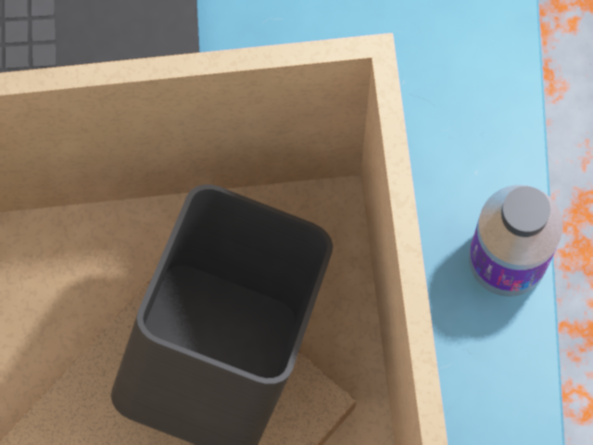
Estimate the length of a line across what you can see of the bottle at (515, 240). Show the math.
Actual span: about 5.2 cm
Endpoints: (476, 227), (553, 253)
Apparent span = sqrt((553 - 476)^2 + (253 - 227)^2) = 81 px
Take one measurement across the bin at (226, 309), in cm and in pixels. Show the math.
Actual span: about 15.7 cm
Endpoints: (177, 437), (267, 205)
Apparent span = sqrt((267 - 177)^2 + (437 - 205)^2) = 249 px
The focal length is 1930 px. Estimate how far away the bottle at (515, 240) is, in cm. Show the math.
Distance from the camera = focal length * actual span / apparent span = 1930 * 5.2 / 81 = 123.9 cm
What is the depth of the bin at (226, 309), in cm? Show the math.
Distance from the camera = focal length * actual span / apparent span = 1930 * 15.7 / 249 = 121.7 cm
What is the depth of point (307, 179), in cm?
133.7
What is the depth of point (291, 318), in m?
1.28
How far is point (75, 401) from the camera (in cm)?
126.6
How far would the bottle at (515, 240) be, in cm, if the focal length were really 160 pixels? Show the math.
Distance from the camera = focal length * actual span / apparent span = 160 * 5.2 / 81 = 10.3 cm
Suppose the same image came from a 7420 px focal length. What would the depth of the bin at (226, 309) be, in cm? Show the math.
Distance from the camera = focal length * actual span / apparent span = 7420 * 15.7 / 249 = 467.8 cm
